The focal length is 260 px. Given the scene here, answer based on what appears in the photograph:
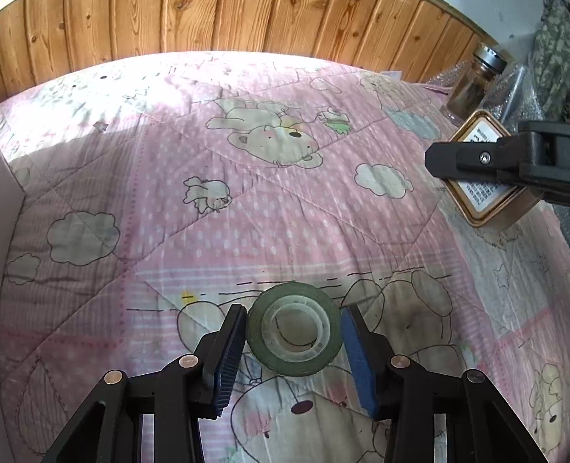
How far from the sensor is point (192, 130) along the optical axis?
0.222 m

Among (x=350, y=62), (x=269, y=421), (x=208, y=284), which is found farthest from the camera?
(x=350, y=62)

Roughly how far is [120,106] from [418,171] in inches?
13.56

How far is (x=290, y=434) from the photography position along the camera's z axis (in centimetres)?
10.6

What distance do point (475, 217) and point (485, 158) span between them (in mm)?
30

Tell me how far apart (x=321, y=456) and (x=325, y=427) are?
1.8 cm

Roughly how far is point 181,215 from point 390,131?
0.266 m

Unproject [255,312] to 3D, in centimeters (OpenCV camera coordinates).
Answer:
(-1.4, 3.8, 12.0)

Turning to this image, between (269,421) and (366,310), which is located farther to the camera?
(366,310)

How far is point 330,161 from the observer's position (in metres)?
0.232

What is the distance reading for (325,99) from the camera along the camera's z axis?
300 mm

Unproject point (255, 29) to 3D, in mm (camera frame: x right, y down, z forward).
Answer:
(-53, -347, 349)

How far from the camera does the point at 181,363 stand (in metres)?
0.073

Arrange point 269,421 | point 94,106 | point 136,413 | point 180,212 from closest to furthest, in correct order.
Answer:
point 136,413, point 269,421, point 180,212, point 94,106

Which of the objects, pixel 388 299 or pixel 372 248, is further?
pixel 372 248

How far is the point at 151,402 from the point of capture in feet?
0.202

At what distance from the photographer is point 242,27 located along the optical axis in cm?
34.1

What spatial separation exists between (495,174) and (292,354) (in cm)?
12.5

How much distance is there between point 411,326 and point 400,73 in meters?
0.550

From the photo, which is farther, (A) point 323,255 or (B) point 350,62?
(B) point 350,62

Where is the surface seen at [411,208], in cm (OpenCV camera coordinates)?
(11.5, -2.2, 21.9)

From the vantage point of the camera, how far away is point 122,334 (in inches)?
4.64

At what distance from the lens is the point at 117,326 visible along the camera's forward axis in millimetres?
119
